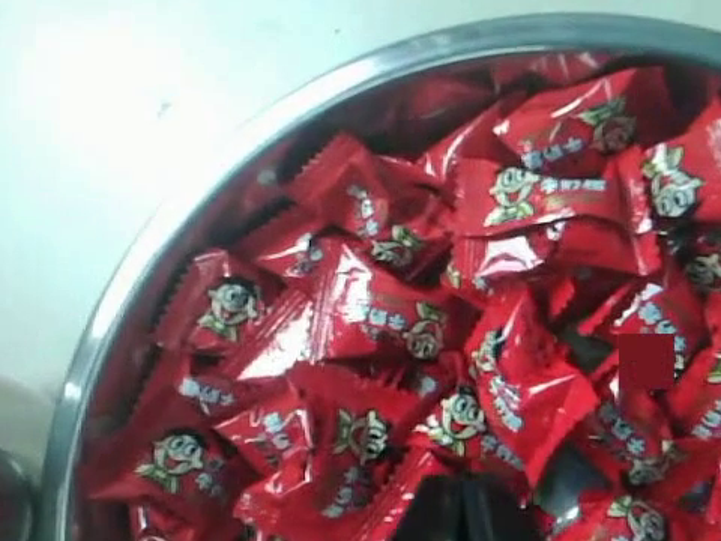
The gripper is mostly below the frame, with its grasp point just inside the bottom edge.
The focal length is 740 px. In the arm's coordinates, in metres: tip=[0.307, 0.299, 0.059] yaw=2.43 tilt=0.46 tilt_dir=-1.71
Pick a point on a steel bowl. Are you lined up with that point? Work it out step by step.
Steel bowl: pixel (80, 532)
Going straight down, the gripper lands at: (517, 475)
Error right in the image: about -0.105 m
Error up in the image: about -0.018 m
Image right, in the arm's axes = (cos(yaw), sin(yaw)) = (cos(2.43), sin(2.43)) = (-0.757, 0.653)
Image up, in the arm's axes = (-sin(yaw), cos(yaw)) = (-0.653, -0.757)
Move = error right * image right + error up * image up = -0.105 * (-0.757, 0.653) + (-0.018) * (-0.653, -0.757) = (0.091, -0.055) m
Target = tip + move = (0.307, 0.299) + (0.091, -0.055) = (0.398, 0.244) m
Length of the move = sqrt(0.091^2 + (-0.055)^2) = 0.106 m
Lined up (within 0.02 m)? 0.106 >= 0.02, so no
